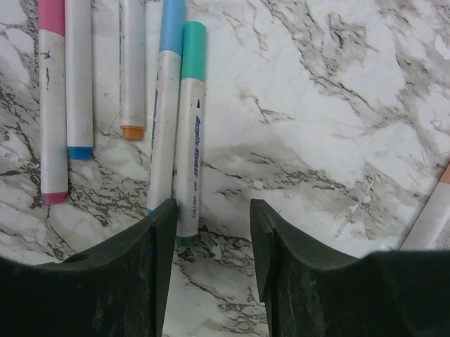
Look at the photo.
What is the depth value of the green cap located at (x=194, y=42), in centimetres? 14.8 centimetres
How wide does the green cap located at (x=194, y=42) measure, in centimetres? 1.2 centimetres
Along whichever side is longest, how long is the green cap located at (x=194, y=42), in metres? 0.030 metres
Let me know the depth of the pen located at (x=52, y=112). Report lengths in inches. 5.8 inches
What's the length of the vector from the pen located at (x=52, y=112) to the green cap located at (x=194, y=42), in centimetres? 8.5 centimetres
